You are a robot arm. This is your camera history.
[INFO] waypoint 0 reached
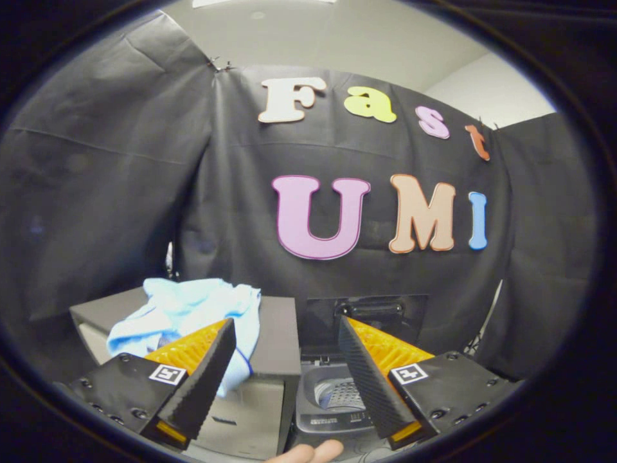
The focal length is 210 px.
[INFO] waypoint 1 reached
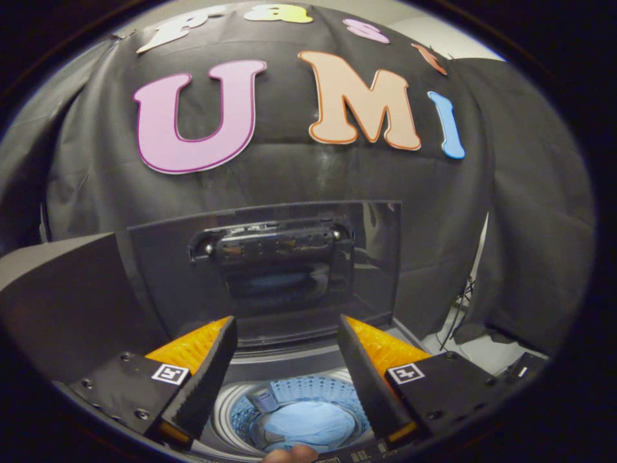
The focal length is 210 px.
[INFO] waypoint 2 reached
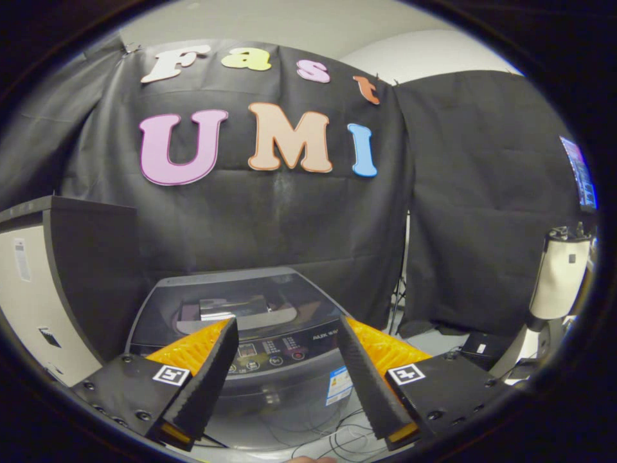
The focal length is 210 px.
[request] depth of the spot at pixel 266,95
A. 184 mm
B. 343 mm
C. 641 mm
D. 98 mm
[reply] C
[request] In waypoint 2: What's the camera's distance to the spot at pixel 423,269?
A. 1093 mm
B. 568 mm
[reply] A
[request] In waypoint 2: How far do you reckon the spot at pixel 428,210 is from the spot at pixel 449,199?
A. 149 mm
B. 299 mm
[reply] A
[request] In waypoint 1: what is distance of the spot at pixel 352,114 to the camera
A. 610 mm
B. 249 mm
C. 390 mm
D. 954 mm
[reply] C
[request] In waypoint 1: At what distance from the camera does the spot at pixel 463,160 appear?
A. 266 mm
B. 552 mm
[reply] B
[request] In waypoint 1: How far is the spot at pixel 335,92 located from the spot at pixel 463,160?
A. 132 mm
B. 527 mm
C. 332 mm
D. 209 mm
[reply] B
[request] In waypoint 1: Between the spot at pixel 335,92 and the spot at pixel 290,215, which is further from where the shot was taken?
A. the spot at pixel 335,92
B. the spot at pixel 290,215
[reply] A
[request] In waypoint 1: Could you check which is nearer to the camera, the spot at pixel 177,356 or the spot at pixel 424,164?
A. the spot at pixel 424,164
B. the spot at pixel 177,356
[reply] B
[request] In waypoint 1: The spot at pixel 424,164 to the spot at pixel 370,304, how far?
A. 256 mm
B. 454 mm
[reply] B
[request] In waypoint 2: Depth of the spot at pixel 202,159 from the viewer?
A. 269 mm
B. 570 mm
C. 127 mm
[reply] B
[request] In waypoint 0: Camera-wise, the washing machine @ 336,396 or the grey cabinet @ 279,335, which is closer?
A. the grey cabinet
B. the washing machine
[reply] A
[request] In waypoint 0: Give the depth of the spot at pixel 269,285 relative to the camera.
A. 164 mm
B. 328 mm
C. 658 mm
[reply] C
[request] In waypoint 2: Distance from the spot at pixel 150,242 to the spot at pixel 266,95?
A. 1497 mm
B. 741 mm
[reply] B
